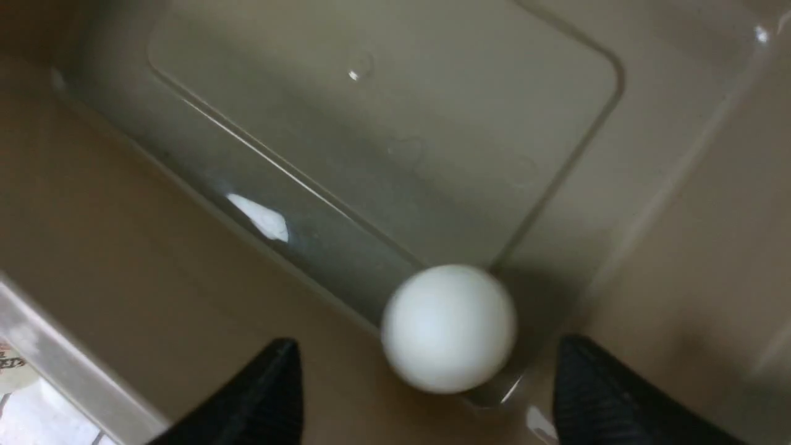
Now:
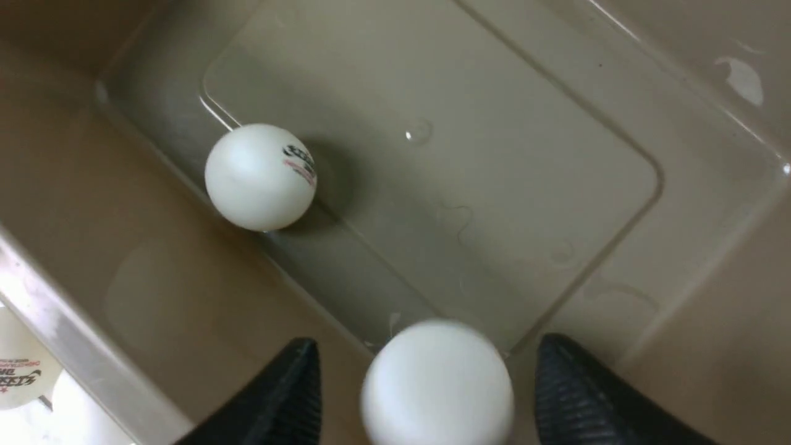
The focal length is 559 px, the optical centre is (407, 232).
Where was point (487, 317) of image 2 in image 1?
[452, 249]
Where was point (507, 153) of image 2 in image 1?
[453, 74]
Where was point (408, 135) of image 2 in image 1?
[352, 74]
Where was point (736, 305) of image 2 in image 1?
[709, 196]
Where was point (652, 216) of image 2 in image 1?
[616, 116]
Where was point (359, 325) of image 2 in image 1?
[325, 274]
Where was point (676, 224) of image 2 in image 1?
[645, 120]
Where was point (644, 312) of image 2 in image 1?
[619, 222]
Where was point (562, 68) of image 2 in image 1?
out of view
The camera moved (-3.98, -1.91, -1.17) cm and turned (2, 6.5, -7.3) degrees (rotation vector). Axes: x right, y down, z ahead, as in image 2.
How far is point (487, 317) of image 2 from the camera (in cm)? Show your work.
Same point in image 1: (452, 249)
Lens distortion: small
Without the rotation = (452, 249) rotated by (-2, -6.5, 7.3) degrees = (385, 270)
Parallax in x = 385 - 487 = -102 px
Pixels from centre = 385 - 407 = -22 px
Depth = (focal length × move right - pixels from centre × move ahead) / parallax = (559 × (-3.98) - (-22) × (-1.17)) / (-102) = (-2224.82 - 25.74) / (-102) = -2250.56 / (-102) = 22.1 cm
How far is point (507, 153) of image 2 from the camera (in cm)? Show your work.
Same point in image 1: (453, 74)
Lens distortion: small
Without the rotation = (453, 74) rotated by (-2, -6.5, 7.3) degrees = (408, 99)
Parallax in x = 408 - 507 = -99 px
Pixels from centre = 408 - 407 = 1 px
Depth = (focal length × move right - pixels from centre × move ahead) / parallax = (559 × (-3.98) - 1 × (-1.17)) / (-99) = (-2224.82 - (-1.17)) / (-99) = -2223.65 / (-99) = 22.5 cm
